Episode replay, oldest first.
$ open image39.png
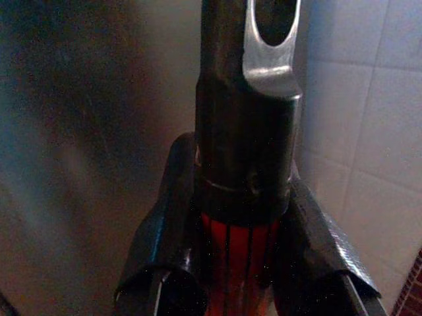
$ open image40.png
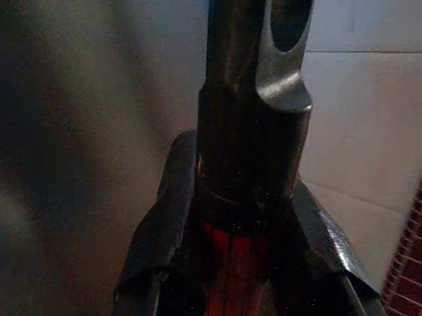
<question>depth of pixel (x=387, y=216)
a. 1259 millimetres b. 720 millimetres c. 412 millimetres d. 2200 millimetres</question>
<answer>c</answer>
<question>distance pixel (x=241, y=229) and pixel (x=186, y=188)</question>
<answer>17 millimetres</answer>
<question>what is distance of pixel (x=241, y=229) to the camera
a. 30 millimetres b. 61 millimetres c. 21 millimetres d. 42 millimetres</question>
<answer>b</answer>
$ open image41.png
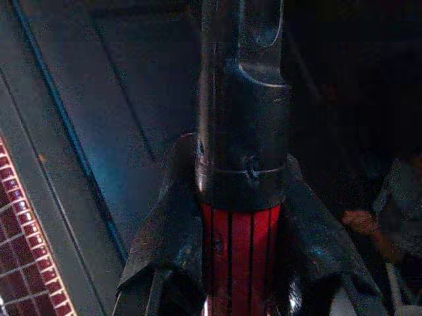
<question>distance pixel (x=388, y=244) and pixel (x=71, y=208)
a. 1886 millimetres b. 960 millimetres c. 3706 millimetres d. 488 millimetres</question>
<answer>b</answer>
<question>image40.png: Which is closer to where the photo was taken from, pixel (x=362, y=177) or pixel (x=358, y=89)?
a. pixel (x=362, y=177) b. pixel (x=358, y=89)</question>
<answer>b</answer>
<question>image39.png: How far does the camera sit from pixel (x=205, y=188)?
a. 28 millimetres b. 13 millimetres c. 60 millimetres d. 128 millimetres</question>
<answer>c</answer>
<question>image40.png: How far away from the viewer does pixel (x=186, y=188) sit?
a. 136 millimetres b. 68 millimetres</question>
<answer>b</answer>
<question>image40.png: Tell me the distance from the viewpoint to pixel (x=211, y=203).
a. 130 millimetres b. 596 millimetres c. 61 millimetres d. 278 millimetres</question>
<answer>c</answer>
